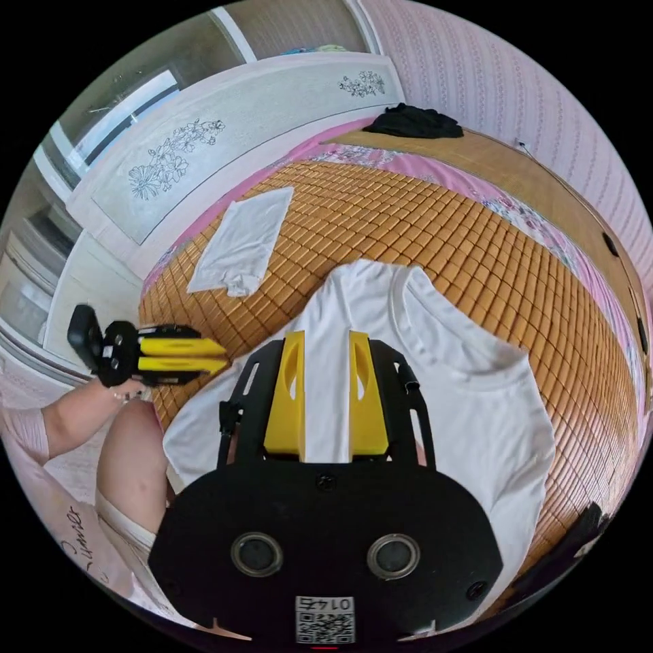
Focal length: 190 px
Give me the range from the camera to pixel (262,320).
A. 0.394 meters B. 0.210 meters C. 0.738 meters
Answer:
A
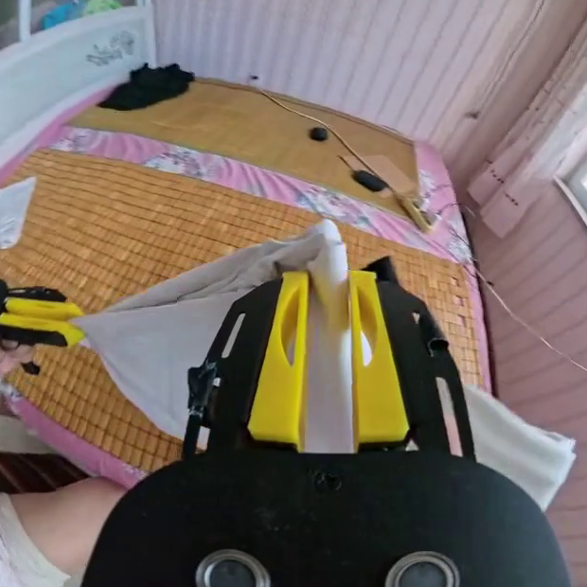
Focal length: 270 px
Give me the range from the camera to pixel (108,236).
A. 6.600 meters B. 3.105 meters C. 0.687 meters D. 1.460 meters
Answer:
C
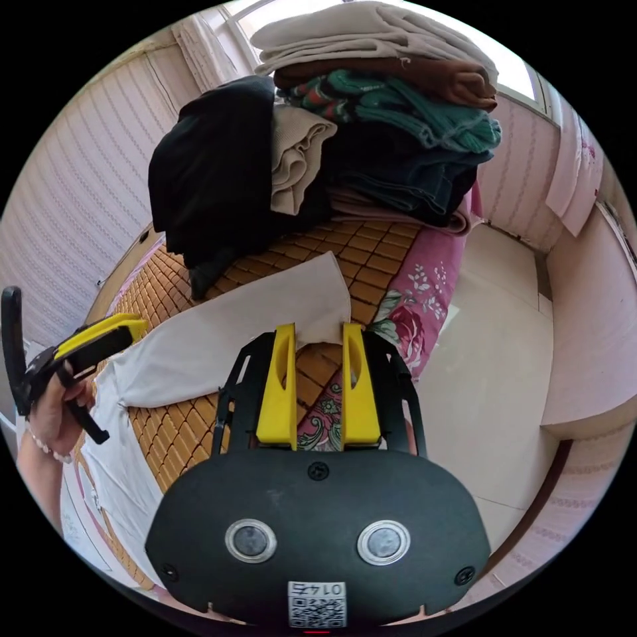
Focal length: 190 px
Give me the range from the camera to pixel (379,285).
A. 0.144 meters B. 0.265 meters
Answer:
B
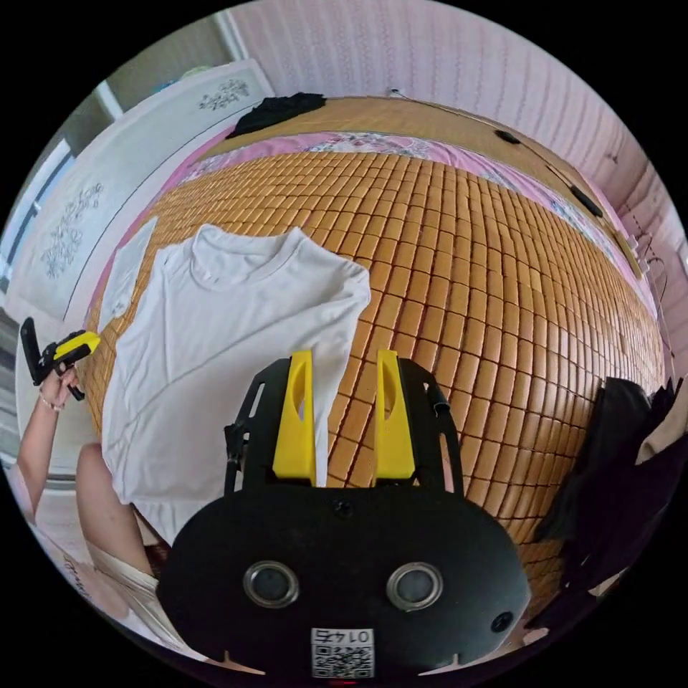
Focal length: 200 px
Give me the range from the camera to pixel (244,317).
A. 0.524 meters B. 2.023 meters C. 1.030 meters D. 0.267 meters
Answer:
D
